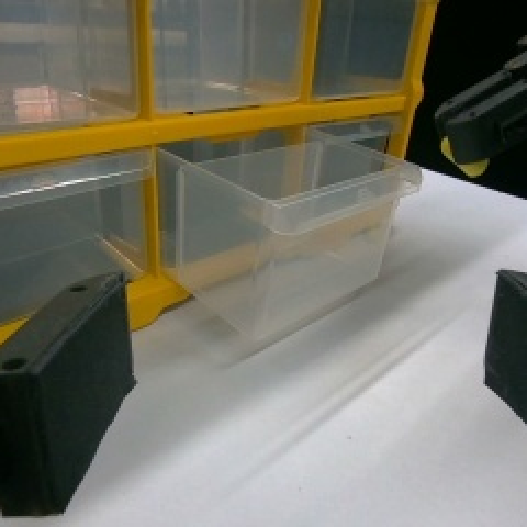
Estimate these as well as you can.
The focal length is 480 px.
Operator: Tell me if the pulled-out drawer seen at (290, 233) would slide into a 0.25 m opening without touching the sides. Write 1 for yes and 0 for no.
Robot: 1
